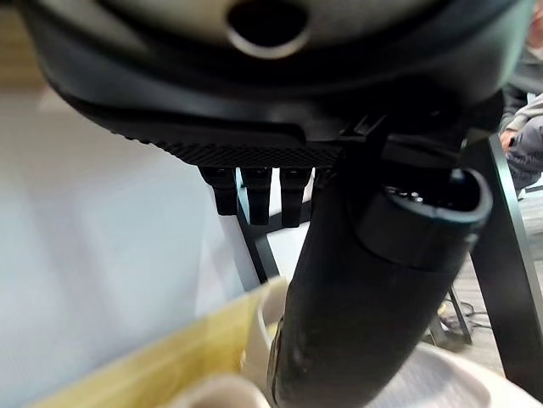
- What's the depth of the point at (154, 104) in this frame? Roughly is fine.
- Roughly 5 centimeters from the viewpoint.
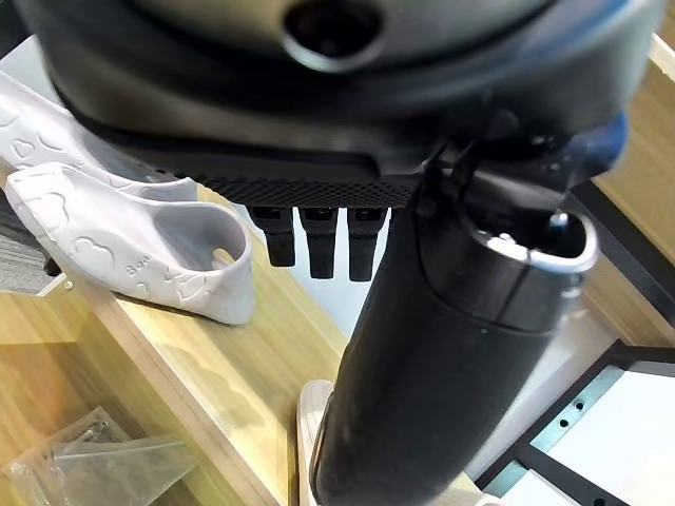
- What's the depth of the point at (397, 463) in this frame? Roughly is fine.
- Roughly 8 centimeters from the viewpoint.
